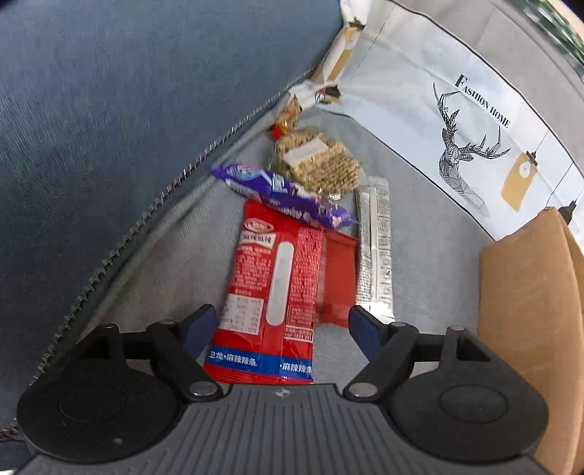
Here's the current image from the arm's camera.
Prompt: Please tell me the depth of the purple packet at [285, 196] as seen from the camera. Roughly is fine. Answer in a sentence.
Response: Measured from the camera, the purple packet at [285, 196] is 8 in away.

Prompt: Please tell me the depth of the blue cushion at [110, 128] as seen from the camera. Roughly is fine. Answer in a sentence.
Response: Measured from the camera, the blue cushion at [110, 128] is 3 in away.

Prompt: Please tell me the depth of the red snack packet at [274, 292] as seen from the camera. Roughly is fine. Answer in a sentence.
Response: Measured from the camera, the red snack packet at [274, 292] is 7 in away.

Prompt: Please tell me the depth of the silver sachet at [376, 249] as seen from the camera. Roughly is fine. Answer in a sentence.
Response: Measured from the camera, the silver sachet at [376, 249] is 9 in away.

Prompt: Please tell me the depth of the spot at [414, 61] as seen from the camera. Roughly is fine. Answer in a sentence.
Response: Measured from the camera, the spot at [414, 61] is 13 in away.

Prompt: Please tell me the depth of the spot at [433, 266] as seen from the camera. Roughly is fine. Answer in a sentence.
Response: Measured from the camera, the spot at [433, 266] is 10 in away.

